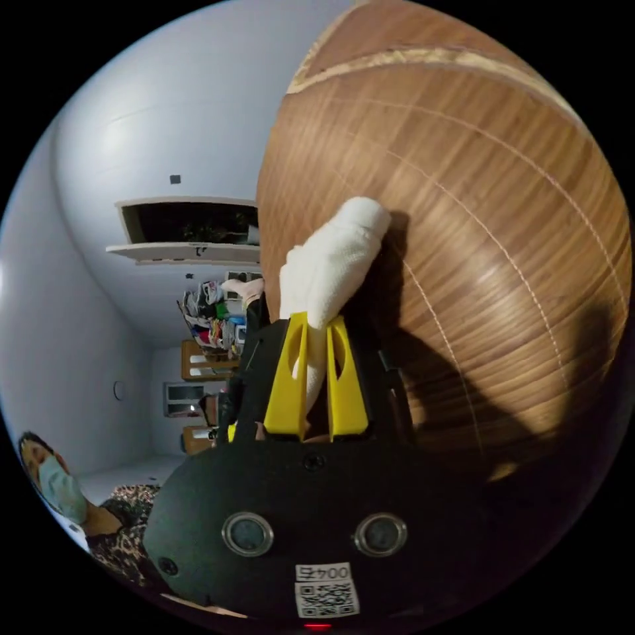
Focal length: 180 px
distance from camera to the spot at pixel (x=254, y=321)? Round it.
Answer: 79 cm
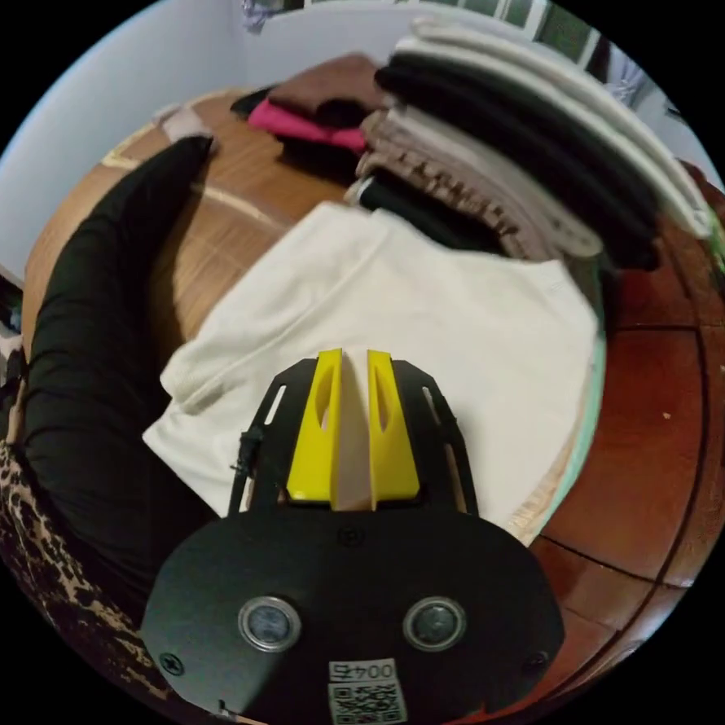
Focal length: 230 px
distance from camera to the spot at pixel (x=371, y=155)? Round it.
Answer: 25 cm
